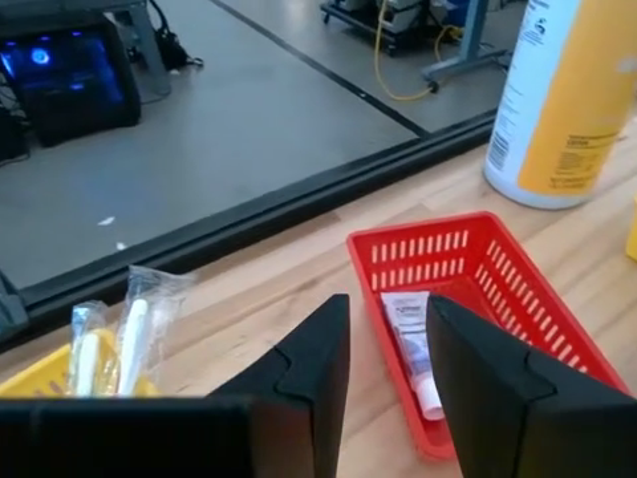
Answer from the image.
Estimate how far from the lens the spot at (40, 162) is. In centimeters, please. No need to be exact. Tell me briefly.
The camera is 217 centimetres from the spot at (40, 162).
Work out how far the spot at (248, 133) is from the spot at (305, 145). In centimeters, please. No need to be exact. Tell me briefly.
Straight line: 33 centimetres.
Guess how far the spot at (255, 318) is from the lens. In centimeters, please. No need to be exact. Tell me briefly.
Close to 32 centimetres.
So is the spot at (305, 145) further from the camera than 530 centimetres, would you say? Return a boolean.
false
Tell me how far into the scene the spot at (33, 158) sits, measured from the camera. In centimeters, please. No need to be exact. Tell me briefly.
Approximately 220 centimetres.
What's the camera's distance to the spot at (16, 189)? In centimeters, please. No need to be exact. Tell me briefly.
Maybe 202 centimetres.
